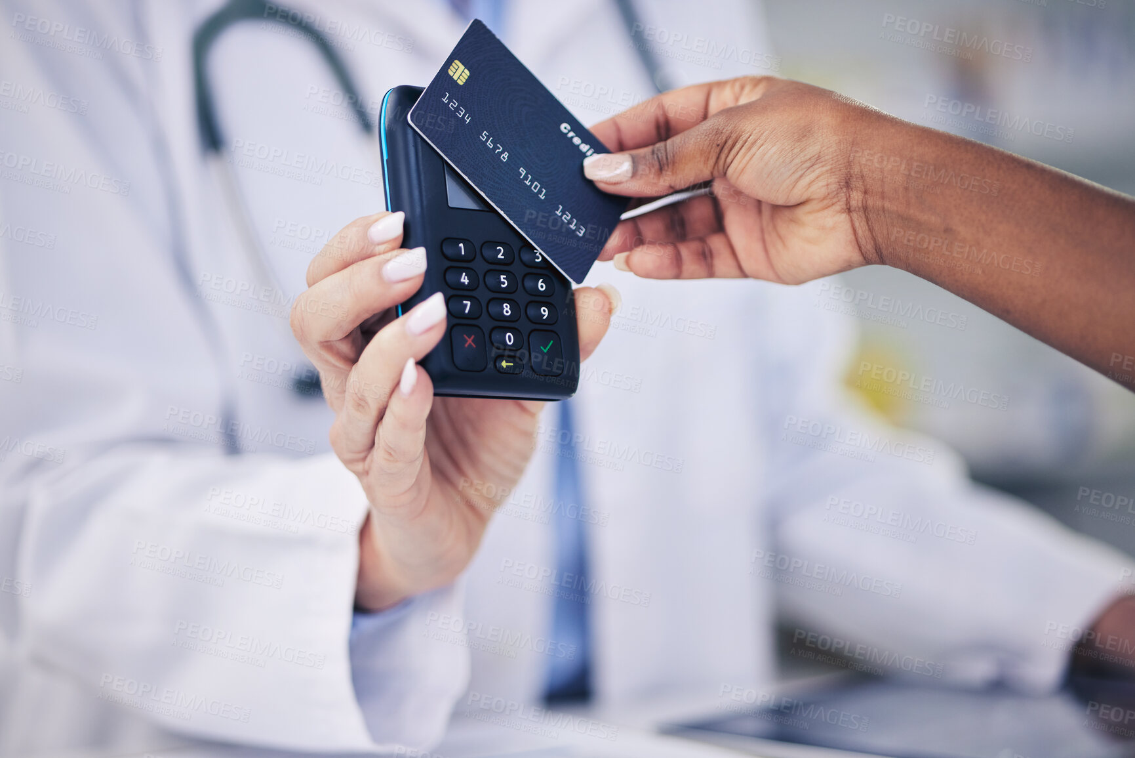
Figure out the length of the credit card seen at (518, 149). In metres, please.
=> About 0.089 metres.
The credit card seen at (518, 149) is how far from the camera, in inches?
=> About 11.9 inches.
